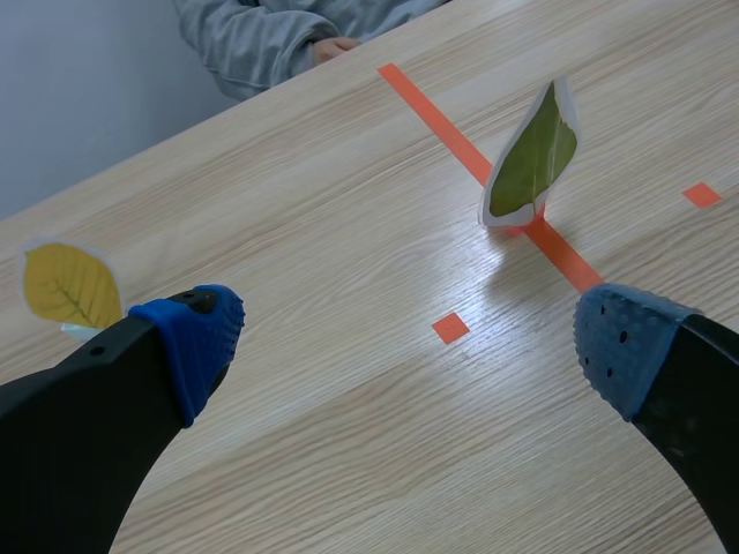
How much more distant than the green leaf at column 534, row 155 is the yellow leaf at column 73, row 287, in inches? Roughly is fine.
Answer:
2 inches
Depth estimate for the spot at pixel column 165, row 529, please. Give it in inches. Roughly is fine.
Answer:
12 inches
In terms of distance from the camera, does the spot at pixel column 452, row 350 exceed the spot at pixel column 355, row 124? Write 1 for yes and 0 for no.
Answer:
0
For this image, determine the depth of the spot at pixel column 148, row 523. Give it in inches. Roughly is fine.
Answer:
12 inches
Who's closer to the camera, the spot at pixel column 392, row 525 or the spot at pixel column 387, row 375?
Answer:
The spot at pixel column 392, row 525
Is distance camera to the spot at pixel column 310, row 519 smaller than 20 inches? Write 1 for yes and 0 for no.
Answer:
1
